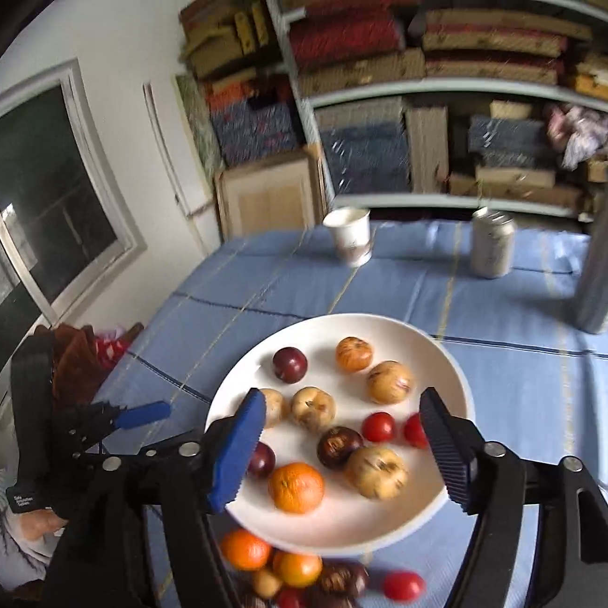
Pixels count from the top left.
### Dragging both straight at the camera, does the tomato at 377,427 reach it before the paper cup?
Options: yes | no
yes

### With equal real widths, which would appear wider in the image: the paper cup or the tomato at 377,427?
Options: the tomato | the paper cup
the tomato

